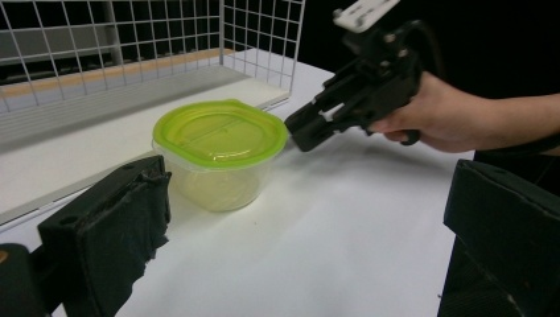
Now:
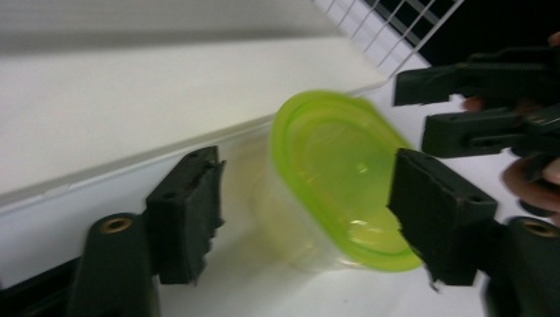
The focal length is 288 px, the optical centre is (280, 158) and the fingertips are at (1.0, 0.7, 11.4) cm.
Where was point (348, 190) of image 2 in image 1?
[214, 142]
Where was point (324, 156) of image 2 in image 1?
[196, 132]
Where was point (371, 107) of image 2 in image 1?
[236, 101]
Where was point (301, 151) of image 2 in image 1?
[179, 132]
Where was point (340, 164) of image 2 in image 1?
[209, 134]
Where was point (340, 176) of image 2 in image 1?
[207, 138]
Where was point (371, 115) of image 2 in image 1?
[236, 106]
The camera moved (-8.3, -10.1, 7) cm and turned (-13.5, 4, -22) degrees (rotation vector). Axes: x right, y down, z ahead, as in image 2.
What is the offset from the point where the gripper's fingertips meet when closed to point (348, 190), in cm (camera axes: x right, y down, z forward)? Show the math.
Same point in image 1: (214, 142)
Lens distortion: small
Corrected for the turn = (214, 142) rotated by (13.5, -4, 22) degrees = (214, 43)
Shift in y = 43 - 190 = -147 px
Pixels from centre = 43 - 158 = -115 px
Depth = (focal length * move down - pixels from centre * move ahead) / shift = (288 * (-10.1) - (-115) * 7) / (-147) = (-2908.8 - (-805)) / (-147) = -2103.8 / (-147) = 14.3 cm
Right of the camera = (x - centre x) * depth / focal length = (348 - 280) * 14.3 / 288 = 3.4 cm
Down from the camera = (y - centre y) * depth / focal length = (190 - 158) * 14.3 / 288 = 1.6 cm
From the fingertips = (right, down, depth) - fingertips = (3.4, 1.6, 14.3) - (1.0, 0.7, 11.4) = (2.4, 0.9, 2.9) cm
Between the fingers? no
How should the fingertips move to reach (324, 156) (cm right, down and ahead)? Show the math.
Same point in image 1: (196, 132)
Lens distortion: small
Corrected for the turn = (196, 132) rotated by (13.5, -4, 22) degrees = (199, 24)
Shift in y = 24 - 156 = -132 px
Pixels from centre = 24 - 158 = -134 px
Depth = (focal length * move down - pixels from centre * move ahead) / shift = (288 * (-10.1) - (-134) * 7) / (-132) = (-2908.8 - (-938)) / (-132) = -1970.8 / (-132) = 14.9 cm
Right of the camera = (x - centre x) * depth / focal length = (324 - 280) * 14.9 / 288 = 2.3 cm
Down from the camera = (y - centre y) * depth / focal length = (156 - 158) * 14.9 / 288 = -0.1 cm
From the fingertips = (right, down, depth) - fingertips = (2.3, -0.1, 14.9) - (1.0, 0.7, 11.4) = (1.3, -0.8, 3.5) cm
Between the fingers? no
